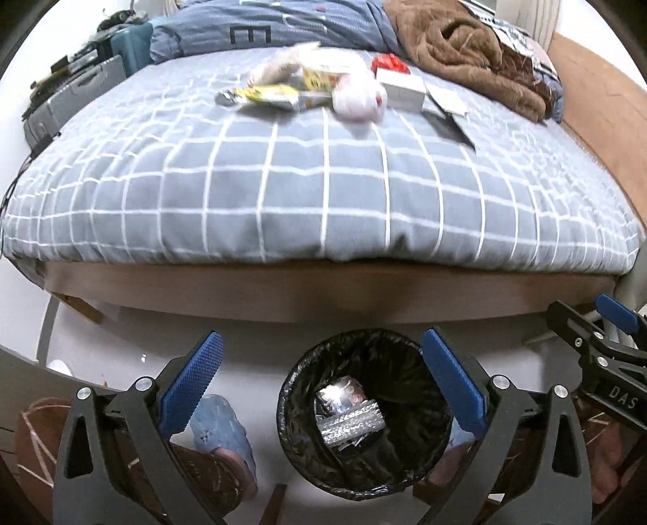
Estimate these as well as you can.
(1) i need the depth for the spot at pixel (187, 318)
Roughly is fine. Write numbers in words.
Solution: Twenty-five inches
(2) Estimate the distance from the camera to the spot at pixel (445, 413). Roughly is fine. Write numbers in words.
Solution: Twelve inches
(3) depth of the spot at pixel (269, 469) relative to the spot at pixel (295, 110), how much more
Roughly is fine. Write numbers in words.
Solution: Nine inches
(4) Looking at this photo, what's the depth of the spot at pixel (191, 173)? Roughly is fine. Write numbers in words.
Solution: Seven inches
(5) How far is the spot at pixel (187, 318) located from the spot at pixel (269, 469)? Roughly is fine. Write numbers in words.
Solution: Nineteen inches
